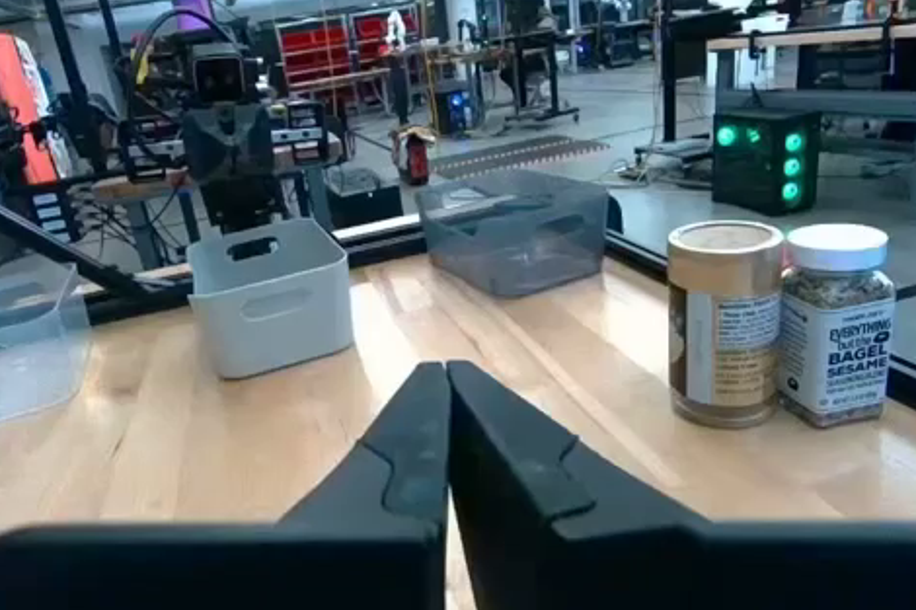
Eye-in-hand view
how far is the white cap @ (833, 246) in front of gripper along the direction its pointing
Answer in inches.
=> Approx. 8.5 in.
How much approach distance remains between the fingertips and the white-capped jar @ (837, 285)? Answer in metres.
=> Estimated 0.216 m.
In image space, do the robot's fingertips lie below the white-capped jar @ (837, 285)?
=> Yes.
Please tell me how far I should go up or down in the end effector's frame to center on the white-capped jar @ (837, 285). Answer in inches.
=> It's 2.3 in down.
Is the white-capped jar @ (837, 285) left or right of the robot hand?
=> Right, I think.
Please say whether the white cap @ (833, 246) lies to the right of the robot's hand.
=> Yes
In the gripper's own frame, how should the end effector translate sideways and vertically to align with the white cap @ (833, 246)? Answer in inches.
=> The gripper should go 8.7 in right and 1.5 in down.
